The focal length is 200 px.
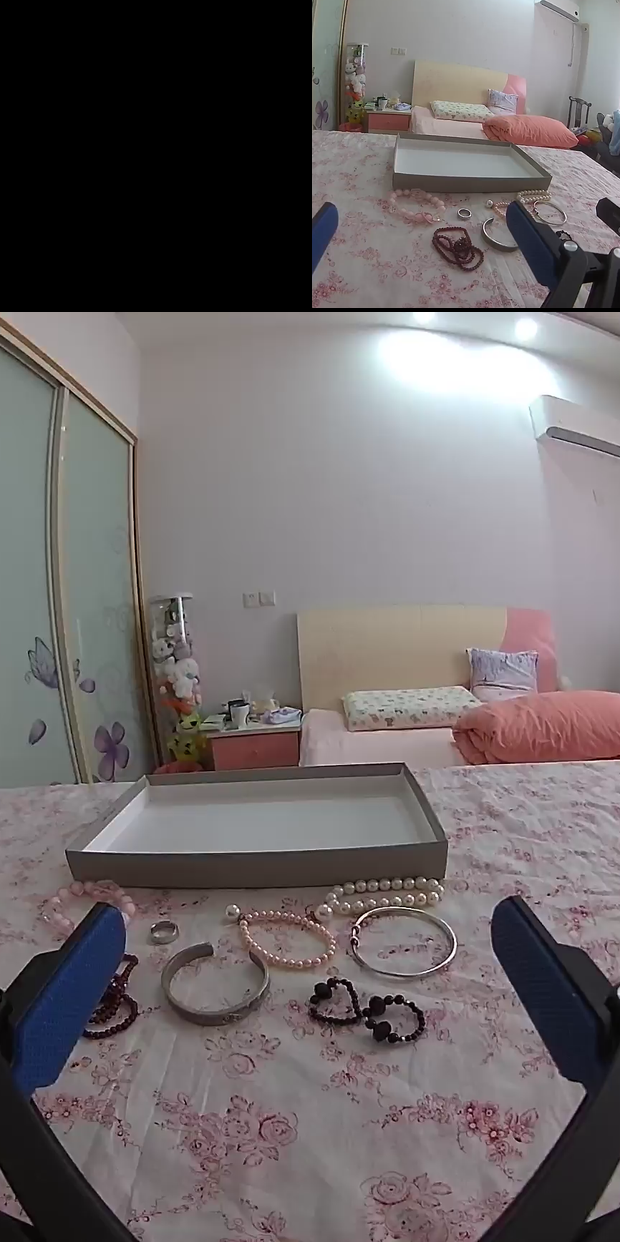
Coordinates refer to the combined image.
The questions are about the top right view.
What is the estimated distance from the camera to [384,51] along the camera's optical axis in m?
1.984

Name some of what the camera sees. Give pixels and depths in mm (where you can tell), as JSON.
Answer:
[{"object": "small ring", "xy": [464, 213]}, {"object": "pink bead bracelet", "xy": [420, 198]}, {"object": "silver cuff", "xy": [496, 238], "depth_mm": 273}, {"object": "dark red bead string", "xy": [458, 244]}, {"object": "empty grey tray", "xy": [470, 182], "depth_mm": 355}]

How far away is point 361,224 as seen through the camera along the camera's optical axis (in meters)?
0.237

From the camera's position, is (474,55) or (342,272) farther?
(474,55)

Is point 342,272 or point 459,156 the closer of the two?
point 342,272

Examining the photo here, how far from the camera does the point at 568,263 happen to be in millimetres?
61

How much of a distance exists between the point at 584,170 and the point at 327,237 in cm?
69.6

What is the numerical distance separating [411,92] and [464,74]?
0.670 metres

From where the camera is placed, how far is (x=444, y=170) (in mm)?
425

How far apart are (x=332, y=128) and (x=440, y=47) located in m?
1.569

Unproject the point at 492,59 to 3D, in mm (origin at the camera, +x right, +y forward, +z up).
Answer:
(390, 2403, 1196)

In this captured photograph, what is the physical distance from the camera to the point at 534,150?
2.248 feet

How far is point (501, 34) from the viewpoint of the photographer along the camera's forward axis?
7.557 ft

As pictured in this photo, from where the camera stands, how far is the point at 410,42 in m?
2.038

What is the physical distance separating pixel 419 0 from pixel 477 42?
2.887ft

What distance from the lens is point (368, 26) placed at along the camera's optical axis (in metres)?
1.800

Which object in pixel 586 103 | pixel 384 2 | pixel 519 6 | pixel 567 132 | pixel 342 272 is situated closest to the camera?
pixel 342 272

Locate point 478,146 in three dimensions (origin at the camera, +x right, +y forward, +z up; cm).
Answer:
(3.6, 56.4, 2.0)
